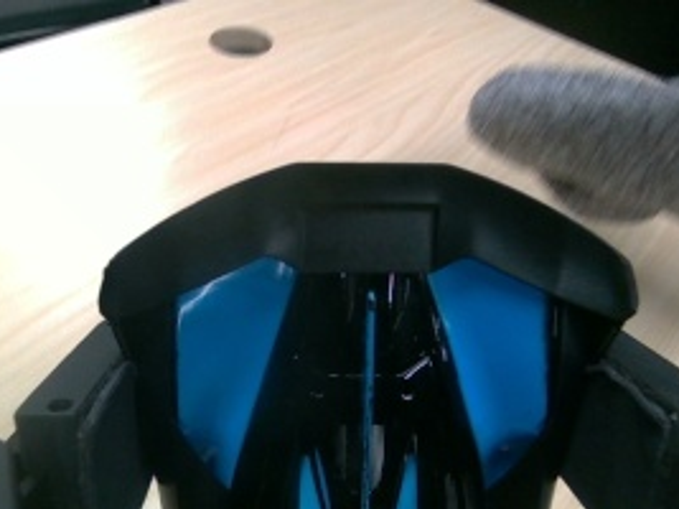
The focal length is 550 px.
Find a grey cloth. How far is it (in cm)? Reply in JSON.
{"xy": [629, 141], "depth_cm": 21.8}
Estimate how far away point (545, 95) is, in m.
0.227
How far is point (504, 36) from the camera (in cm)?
48.7
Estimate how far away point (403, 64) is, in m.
0.437
